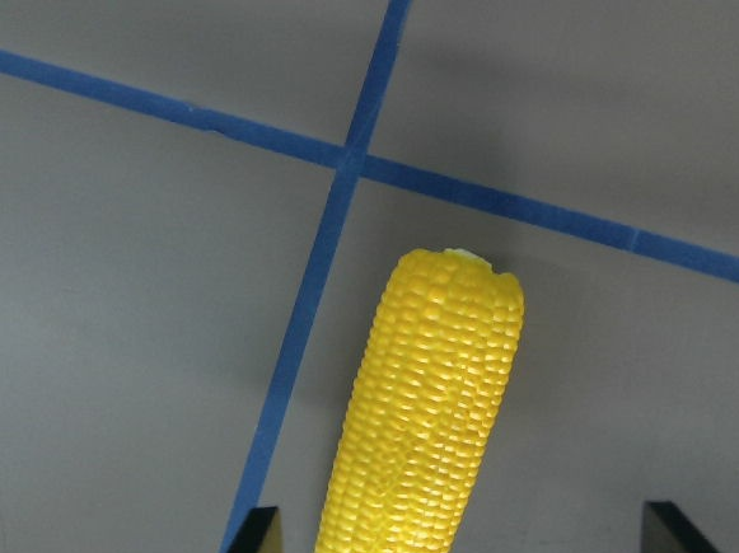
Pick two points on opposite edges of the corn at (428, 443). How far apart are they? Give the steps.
Physical size ≈ 4.8 cm
Edges: (347, 418), (480, 460)
Size in the image = √((480 - 347)² + (460 - 418)²) = 139 px
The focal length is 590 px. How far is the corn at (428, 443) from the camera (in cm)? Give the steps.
Distance from the camera = focal length × physical size / size in the image = 590 × 4.8 / 139 = 20.4 cm
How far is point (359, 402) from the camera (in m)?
0.203
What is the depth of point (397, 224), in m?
0.238
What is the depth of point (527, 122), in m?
0.234
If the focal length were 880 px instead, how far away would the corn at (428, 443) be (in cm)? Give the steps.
Distance from the camera = focal length × physical size / size in the image = 880 × 4.8 / 139 = 30.4 cm
